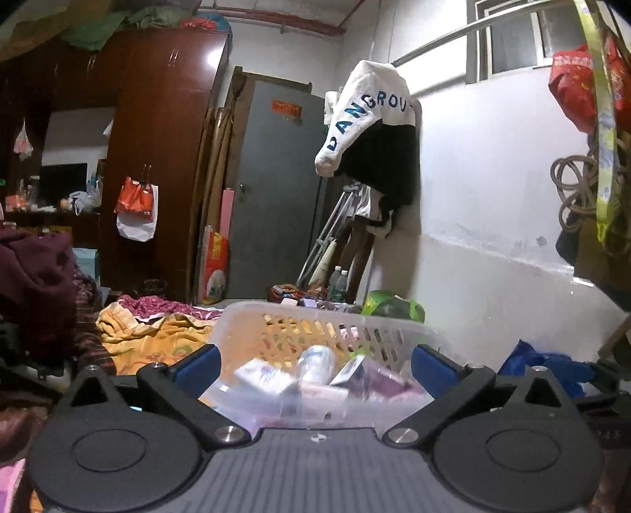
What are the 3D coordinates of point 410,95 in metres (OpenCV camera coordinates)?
(0.496, -0.964, 1.252)

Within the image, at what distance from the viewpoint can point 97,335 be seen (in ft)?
2.314

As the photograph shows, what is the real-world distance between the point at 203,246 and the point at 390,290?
158.0 centimetres

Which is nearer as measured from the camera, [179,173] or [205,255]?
[179,173]

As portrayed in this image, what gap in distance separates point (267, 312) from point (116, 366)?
0.664 meters

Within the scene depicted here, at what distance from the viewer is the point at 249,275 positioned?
2.616m

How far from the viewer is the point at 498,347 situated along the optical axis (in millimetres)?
769

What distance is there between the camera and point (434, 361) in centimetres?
11.7

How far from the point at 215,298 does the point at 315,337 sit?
7.258ft

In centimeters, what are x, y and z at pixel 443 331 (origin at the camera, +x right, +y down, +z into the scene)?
(48.5, 19.3, 102.5)

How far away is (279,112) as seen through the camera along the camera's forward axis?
2274mm

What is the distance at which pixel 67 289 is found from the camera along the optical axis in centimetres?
58.9

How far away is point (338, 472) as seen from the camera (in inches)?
1.94

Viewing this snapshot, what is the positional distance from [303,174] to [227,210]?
751 millimetres

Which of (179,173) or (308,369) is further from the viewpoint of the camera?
(179,173)

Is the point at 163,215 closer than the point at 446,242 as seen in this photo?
No

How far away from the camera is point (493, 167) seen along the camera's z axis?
81.3 centimetres

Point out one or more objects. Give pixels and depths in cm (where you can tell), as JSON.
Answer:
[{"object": "clear plastic basket", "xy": [355, 330]}, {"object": "small bottle", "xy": [318, 357], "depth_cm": 33.5}, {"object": "wardrobe", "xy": [158, 158], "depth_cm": 183.5}]
